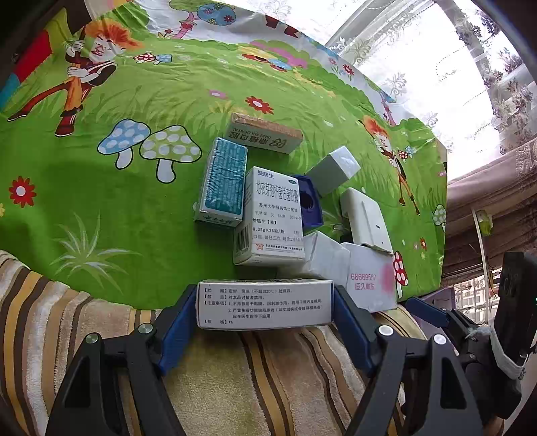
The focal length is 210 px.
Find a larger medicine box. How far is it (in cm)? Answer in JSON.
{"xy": [274, 215], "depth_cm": 14.3}
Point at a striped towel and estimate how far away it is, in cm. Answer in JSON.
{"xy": [255, 376], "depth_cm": 9.3}
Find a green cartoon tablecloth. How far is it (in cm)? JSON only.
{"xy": [134, 188], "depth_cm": 13.9}
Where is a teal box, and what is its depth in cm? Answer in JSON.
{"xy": [223, 186], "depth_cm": 14.4}
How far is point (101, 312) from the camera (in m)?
0.080
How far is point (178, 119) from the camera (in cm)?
17.7
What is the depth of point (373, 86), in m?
0.472
